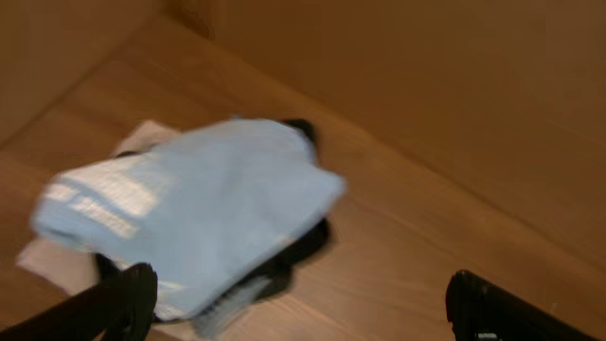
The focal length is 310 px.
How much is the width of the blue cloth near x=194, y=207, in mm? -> 151 mm
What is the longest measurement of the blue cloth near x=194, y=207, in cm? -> 21.8 cm
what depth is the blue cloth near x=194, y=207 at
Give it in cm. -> 29.6 cm
